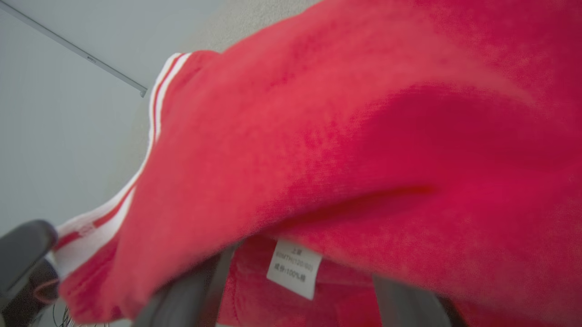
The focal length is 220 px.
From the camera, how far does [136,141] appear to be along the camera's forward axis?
387 mm
